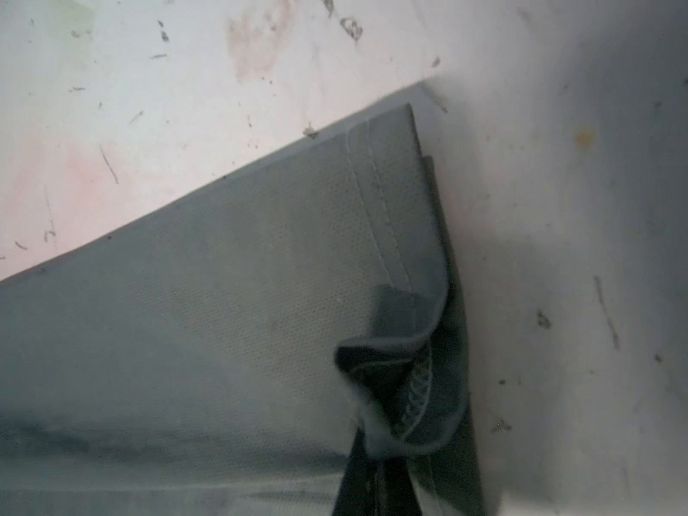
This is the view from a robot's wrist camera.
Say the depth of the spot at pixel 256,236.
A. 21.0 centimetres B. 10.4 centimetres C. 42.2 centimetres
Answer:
B
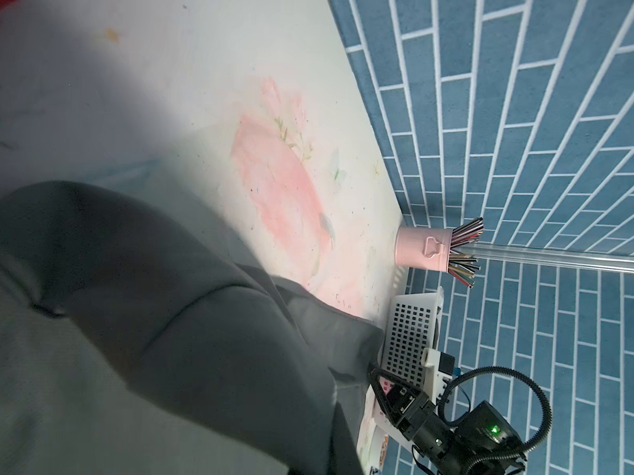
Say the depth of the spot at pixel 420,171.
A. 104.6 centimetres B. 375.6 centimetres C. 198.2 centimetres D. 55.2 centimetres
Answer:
D
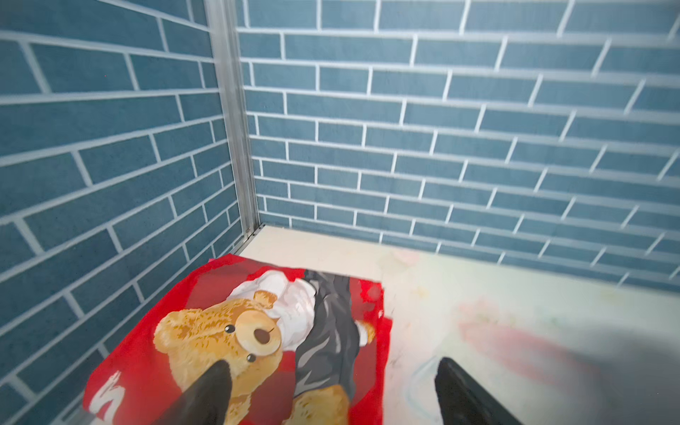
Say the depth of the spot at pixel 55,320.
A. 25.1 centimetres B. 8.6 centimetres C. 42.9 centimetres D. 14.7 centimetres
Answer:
A
